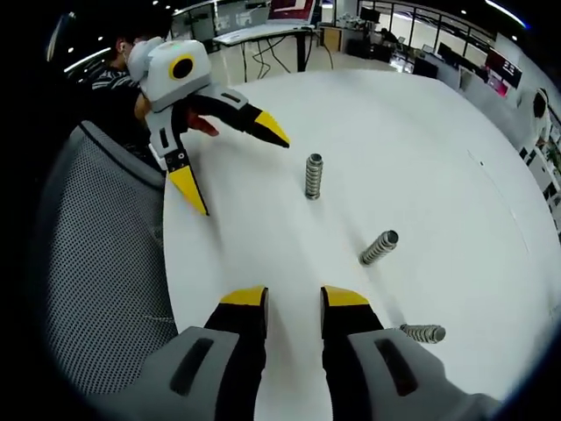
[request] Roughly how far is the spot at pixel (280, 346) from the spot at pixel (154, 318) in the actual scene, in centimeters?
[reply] 14.4 centimeters or so.
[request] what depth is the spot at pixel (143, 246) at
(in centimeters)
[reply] 17.7 centimeters.
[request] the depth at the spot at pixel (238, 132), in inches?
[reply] Close to 11.6 inches.
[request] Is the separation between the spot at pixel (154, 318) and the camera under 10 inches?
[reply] yes
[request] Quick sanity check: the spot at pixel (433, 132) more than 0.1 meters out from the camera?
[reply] yes
